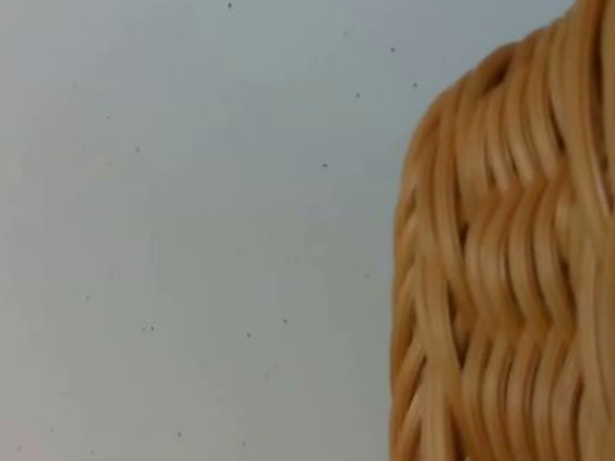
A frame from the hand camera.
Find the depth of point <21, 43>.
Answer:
27.6 cm
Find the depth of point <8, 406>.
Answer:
24.9 cm
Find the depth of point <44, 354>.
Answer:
25.7 cm
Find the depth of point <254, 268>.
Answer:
29.6 cm
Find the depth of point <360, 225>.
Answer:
31.9 cm
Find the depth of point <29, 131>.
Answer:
27.1 cm
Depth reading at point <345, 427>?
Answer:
29.9 cm
